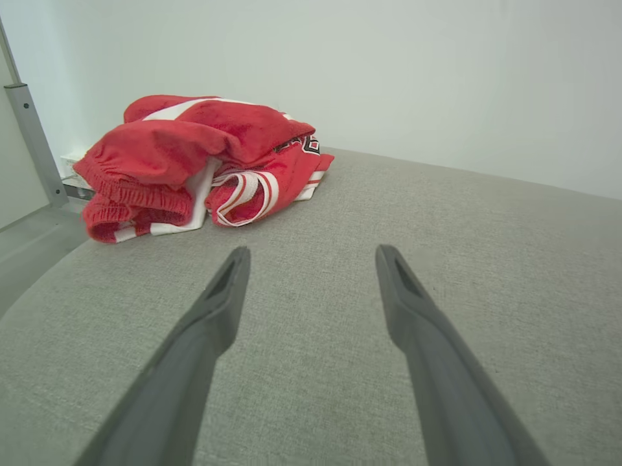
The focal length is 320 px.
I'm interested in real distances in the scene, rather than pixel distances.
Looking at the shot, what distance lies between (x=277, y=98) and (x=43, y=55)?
0.636m

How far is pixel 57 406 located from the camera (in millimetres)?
182

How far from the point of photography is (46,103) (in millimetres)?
819

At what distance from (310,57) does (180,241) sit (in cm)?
52.8

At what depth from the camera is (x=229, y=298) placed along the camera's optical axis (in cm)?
8.6

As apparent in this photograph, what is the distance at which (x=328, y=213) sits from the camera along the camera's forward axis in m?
0.334

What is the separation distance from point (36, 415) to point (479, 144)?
74.9cm

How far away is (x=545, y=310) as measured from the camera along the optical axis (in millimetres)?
239

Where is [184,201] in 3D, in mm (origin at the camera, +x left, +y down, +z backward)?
(121, -30, -302)

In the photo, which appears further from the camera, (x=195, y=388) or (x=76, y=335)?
(x=76, y=335)

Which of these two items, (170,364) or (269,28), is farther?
(269,28)

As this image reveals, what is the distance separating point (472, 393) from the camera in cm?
5.9

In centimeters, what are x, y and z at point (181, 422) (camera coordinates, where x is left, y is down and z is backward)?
(2.6, 3.9, -6.1)

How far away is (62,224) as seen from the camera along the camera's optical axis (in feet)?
3.077

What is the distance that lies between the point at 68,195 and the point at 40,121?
8.70 inches

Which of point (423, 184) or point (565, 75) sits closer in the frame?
point (423, 184)

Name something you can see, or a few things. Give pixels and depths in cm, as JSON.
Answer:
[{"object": "garment", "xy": [198, 166], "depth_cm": 28.9}]

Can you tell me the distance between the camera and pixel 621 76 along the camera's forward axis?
0.529m
